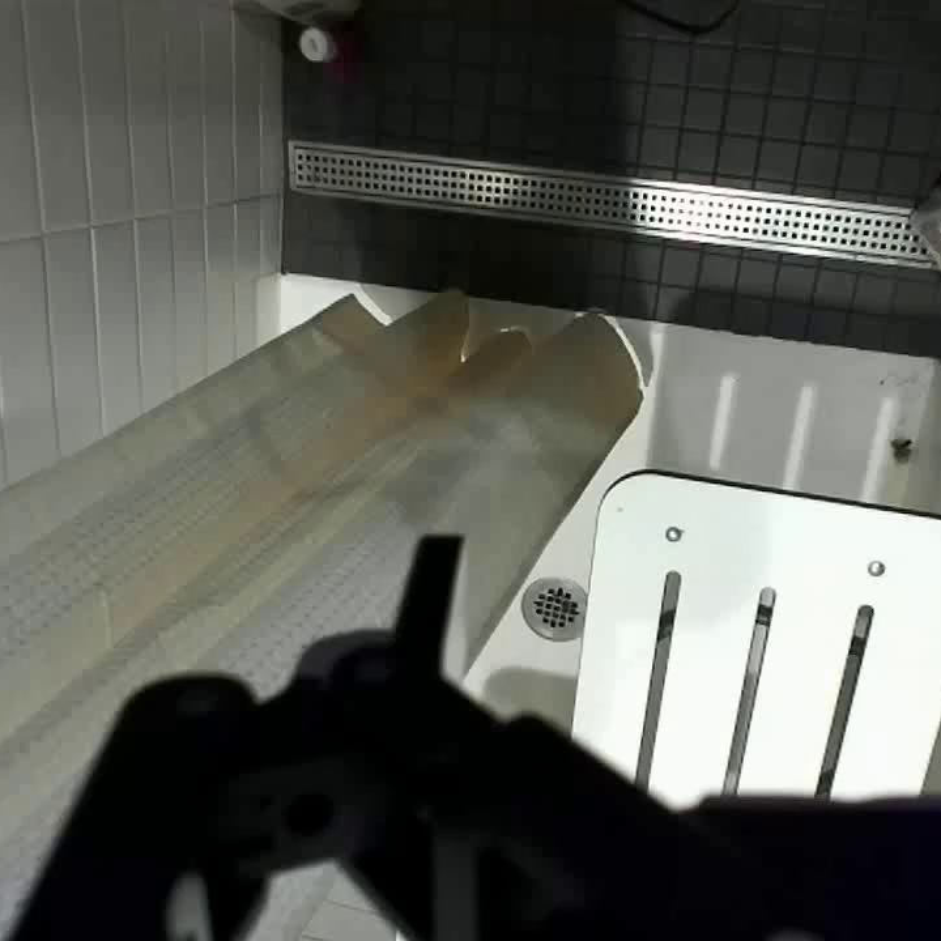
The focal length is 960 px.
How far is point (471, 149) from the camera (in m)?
1.282
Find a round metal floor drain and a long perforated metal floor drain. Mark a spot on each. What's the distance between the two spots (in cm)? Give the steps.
Round metal floor drain: at (556, 599), depth ≈ 155.2 cm
Long perforated metal floor drain: at (677, 211), depth ≈ 124.9 cm
Offset in the image plane ≈ 56.9 cm
Depth offset = 155.2 − 124.9 = 30.3 cm
Distance = √(offset in the image plane² + depth offset²) = √(56.9² + 30.3²) = 64.5 cm
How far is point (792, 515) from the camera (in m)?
0.874
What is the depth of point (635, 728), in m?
0.996
